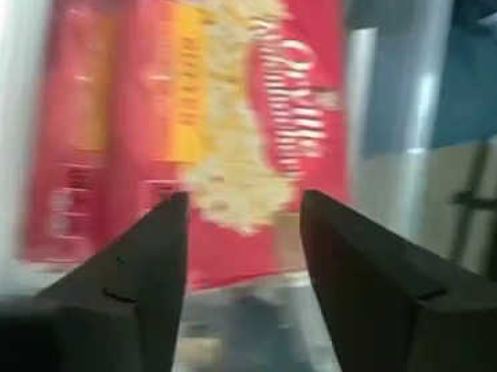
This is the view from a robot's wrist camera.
Prompt: Give me the in-plane correction for aiming the gripper at the red bags @ (216, 91). Write numbers in words.
Response: Left six millimetres and up ten millimetres.

Prompt: How much approach distance remains between the fingertips and the red bags @ (216, 91)? Write numbers in words.
Response: Eighty-three millimetres.

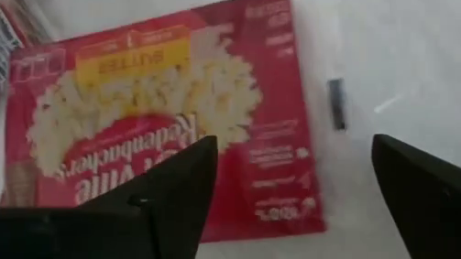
Prompt: Give me the in-plane correction for aiming the gripper at the small dark scrap @ (338, 103). Write numbers in words.
Response: Right twenty-one millimetres and up seven millimetres.

Prompt: How much approach distance remains between the fingertips and the bag @ (162, 103)? Write numbers in words.
Response: Twenty-four millimetres.

